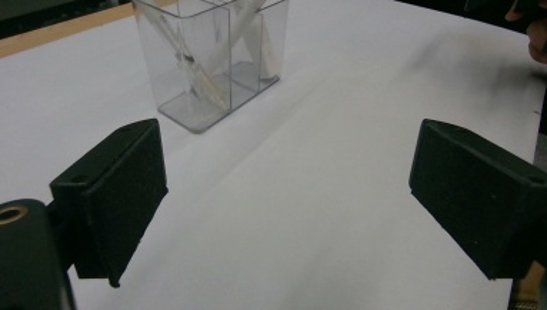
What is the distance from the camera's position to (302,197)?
22.9 centimetres

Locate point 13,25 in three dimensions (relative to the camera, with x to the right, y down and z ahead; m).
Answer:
(-1.457, -0.729, 1.676)

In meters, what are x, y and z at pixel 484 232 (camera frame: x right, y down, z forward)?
(0.052, 0.019, 0.078)

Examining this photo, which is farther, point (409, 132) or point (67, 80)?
point (67, 80)

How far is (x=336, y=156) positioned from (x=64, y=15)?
2282mm

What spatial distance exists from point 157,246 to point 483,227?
174mm

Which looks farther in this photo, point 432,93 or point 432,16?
point 432,16

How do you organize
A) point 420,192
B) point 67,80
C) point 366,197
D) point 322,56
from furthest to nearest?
point 322,56 → point 67,80 → point 366,197 → point 420,192

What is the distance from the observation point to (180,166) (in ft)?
0.796

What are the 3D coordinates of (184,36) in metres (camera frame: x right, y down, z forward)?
(-0.060, -0.081, 0.208)

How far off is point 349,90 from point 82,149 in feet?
0.856

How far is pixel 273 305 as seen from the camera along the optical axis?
0.173m

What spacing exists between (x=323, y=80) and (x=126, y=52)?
238 mm

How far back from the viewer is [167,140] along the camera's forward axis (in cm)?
26.3

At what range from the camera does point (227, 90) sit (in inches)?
10.86

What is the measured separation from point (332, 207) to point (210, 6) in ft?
0.587

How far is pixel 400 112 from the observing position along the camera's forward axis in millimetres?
313

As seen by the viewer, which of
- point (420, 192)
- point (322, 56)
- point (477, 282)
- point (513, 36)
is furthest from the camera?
point (513, 36)

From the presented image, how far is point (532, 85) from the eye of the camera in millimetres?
364

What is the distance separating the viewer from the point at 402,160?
0.865ft

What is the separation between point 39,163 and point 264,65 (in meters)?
0.209

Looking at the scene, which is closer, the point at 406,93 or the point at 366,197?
the point at 366,197

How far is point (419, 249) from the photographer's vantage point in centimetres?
20.5
